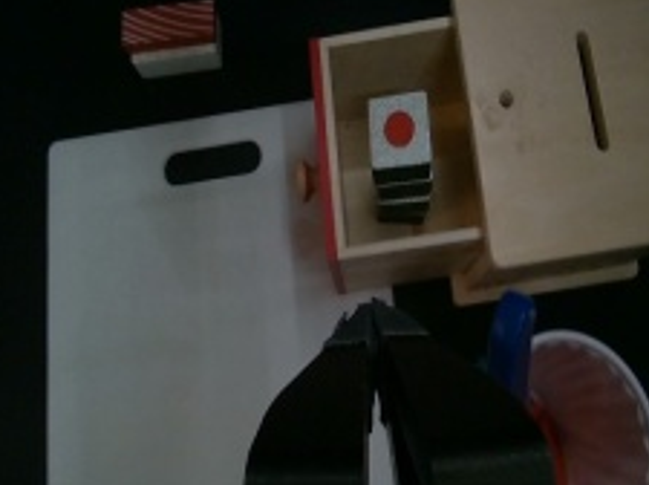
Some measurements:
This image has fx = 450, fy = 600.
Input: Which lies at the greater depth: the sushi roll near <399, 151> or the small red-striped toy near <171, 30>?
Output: the small red-striped toy
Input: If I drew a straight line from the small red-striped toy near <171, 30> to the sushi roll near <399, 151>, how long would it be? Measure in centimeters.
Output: 20.2 centimeters
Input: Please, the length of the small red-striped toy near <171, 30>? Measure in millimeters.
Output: 72 millimeters
